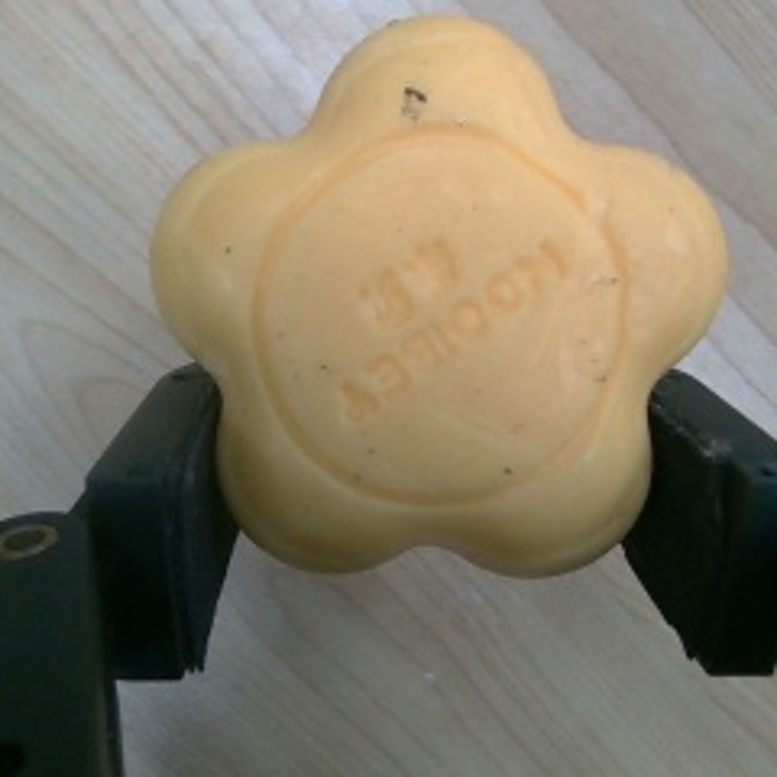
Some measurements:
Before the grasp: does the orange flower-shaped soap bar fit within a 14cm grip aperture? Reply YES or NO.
YES
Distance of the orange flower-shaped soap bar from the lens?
6.9cm
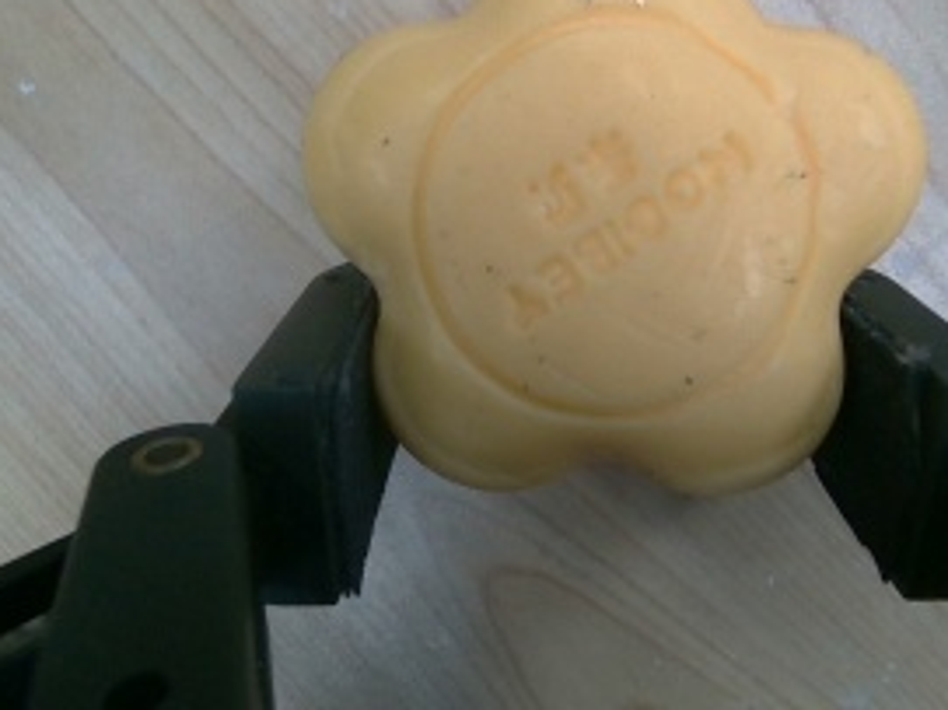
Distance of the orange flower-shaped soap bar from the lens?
6.7cm
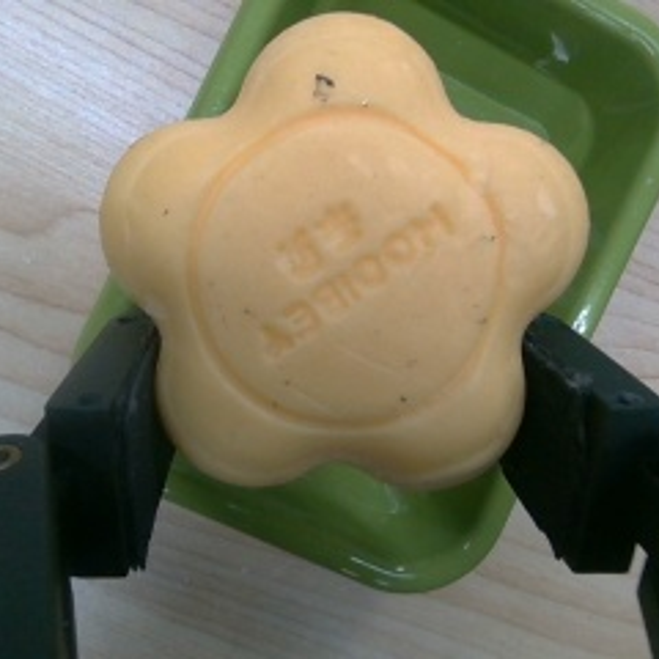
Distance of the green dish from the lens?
13.9cm
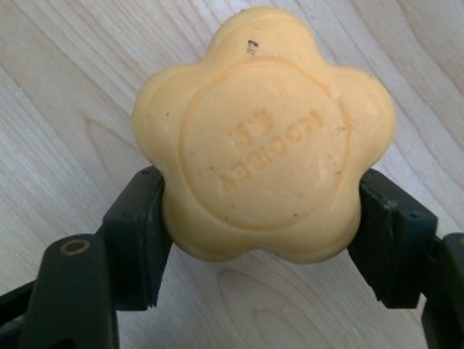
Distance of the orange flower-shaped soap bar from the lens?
6.8cm
